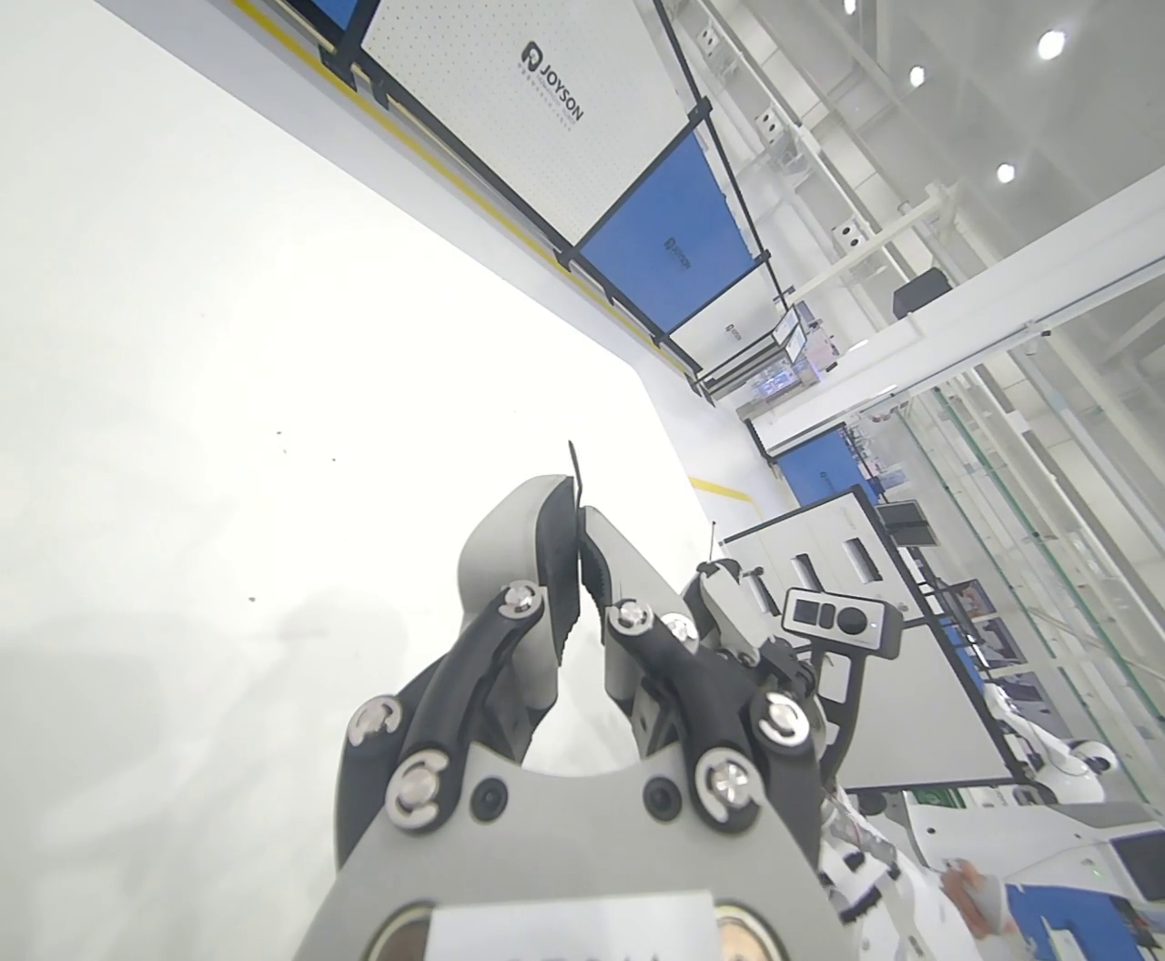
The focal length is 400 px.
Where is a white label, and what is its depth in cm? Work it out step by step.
Pixel: (653, 925)
Edges: (430, 926), (715, 926)
Apparent span = 715 − 430 = 285 px
Actual span ≈ 3.2 cm
Distance = focal length × actual span ÷ apparent span = 400 × 3.2 ÷ 285 = 4.5 cm
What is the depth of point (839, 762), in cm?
24.1
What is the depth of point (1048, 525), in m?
3.372
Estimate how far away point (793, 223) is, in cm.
371.0
